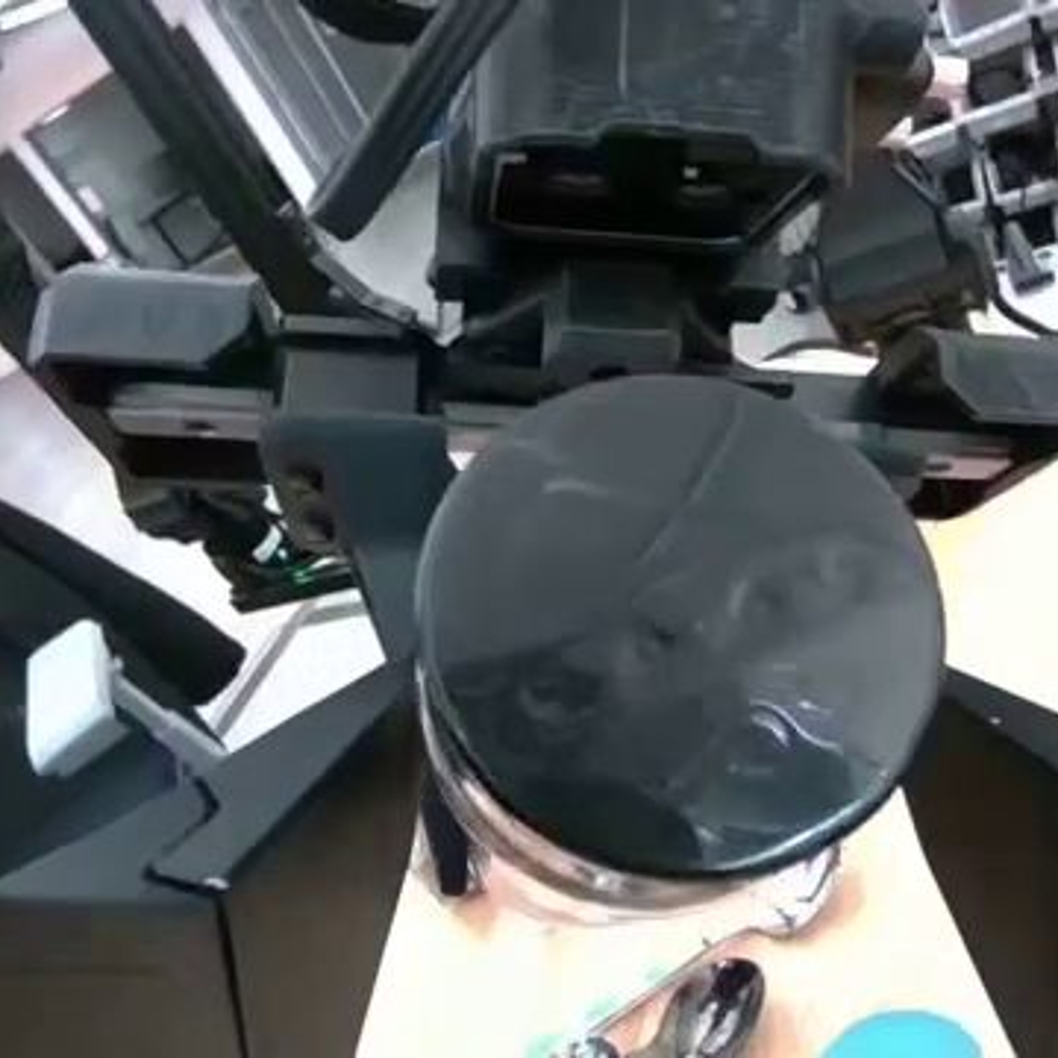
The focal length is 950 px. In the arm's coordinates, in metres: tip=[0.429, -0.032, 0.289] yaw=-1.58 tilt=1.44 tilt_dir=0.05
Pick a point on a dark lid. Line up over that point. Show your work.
Dark lid: pixel (683, 656)
Spot straight below the gripper: below the image
Offset right in the image ≈ 0.008 m
Offset up in the image ≈ -0.023 m, after correcting for the viewing angle (in raw pixels, the point is above the landing spot)
Image right, in the arm's axes = (cos(yaw), sin(yaw)) = (cos(-1.58), sin(-1.58)) = (-0.009, -1.000)
Image up, in the arm's axes = (-sin(yaw), cos(yaw)) = (1.000, -0.009)
Move = offset right × image right + offset up × image up = 0.008 × (-0.009, -1.000) + (-0.023) × (1.000, -0.009) = (-0.023, -0.008) m
Goal = tip + move = (0.429, -0.032) + (-0.023, -0.008) = (0.406, -0.040) m
Length of the move = √((-0.023)² + (-0.008)²) = 0.024 m
Already lined up (within 0.02 m)? 0.024 ≥ 0.02, so no
